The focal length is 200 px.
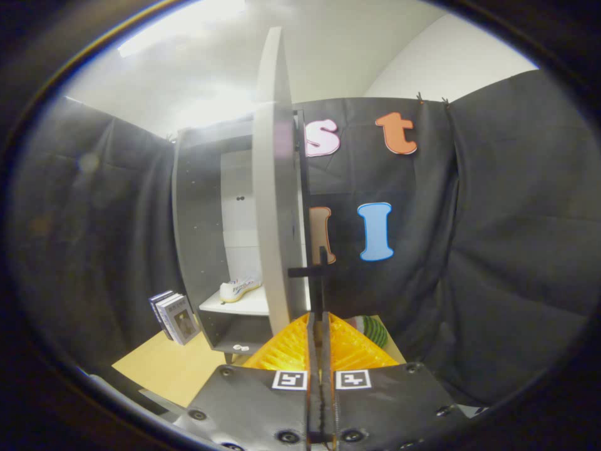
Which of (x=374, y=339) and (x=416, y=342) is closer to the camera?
(x=374, y=339)

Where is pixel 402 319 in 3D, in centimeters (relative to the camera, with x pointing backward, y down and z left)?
(-95.8, 62.4, -57.9)

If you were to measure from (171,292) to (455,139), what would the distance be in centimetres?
162.5

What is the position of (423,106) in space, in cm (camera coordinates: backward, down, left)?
(-78.1, -76.5, -63.9)

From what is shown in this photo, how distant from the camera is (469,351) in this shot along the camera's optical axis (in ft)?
1.757

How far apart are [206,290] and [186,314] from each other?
0.344 meters

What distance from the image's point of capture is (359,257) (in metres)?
0.981

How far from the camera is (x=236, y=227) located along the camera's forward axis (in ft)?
2.652

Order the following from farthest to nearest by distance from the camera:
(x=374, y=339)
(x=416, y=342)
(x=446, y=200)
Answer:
(x=416, y=342), (x=446, y=200), (x=374, y=339)

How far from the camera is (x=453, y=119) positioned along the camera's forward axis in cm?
70.4

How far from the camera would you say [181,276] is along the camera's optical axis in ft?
3.415

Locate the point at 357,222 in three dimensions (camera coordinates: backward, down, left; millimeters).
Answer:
(-966, -20, -273)

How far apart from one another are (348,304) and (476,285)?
2.246 ft

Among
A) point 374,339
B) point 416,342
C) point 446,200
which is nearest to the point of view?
point 374,339

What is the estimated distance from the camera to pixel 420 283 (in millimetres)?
912

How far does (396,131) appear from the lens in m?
0.858

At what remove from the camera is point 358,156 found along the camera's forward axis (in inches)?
36.92

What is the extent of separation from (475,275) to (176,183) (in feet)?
3.958

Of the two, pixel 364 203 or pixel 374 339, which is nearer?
pixel 374 339

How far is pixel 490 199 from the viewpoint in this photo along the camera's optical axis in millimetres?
557

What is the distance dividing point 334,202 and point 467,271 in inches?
30.02

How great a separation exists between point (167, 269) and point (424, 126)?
65.37 inches

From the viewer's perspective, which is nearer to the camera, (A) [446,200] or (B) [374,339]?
(B) [374,339]
